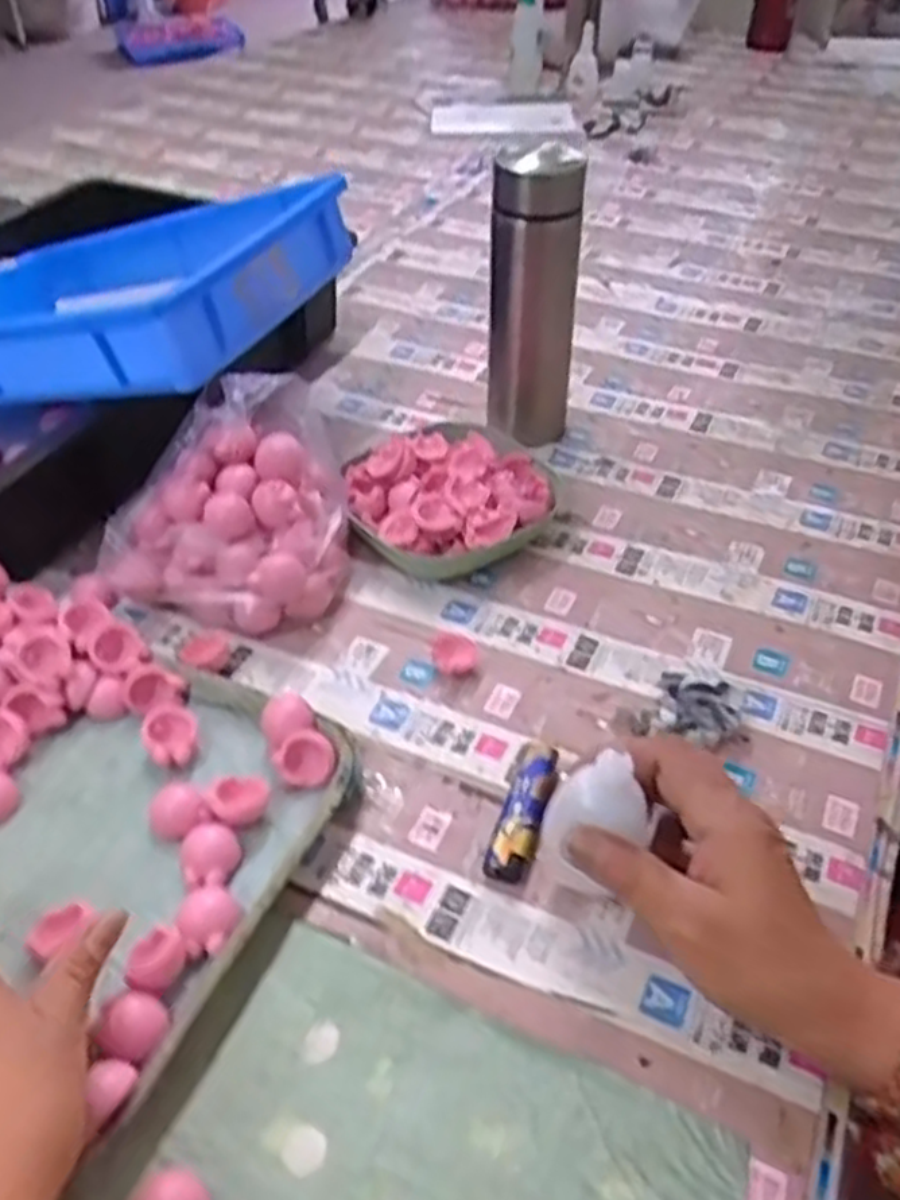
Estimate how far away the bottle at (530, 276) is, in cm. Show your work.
Edge pixels: (544, 141), (524, 446)
Real span ~ 22.1 cm
Span in pixels = sqrt((544 - 524)**2 + (446 - 141)**2) = 306 px
Focal length ~ 950 px
Depth = focal length * real span / span in pixels = 950 * 22.1 / 306 = 68.6 cm
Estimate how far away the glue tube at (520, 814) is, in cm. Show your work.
Edge pixels: (545, 745), (501, 883)
Real span ~ 7.5 cm
Span in pixels = sqrt((545 - 501)**2 + (883 - 745)**2) = 145 px
Depth = focal length * real span / span in pixels = 950 * 7.5 / 145 = 49.1 cm
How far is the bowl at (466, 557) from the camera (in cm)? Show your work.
Edge pixels: (348, 507), (554, 507)
Real span ~ 14.4 cm
Span in pixels = 554 - 348 = 206 px
Depth = focal length * real span / span in pixels = 950 * 14.4 / 206 = 66.4 cm
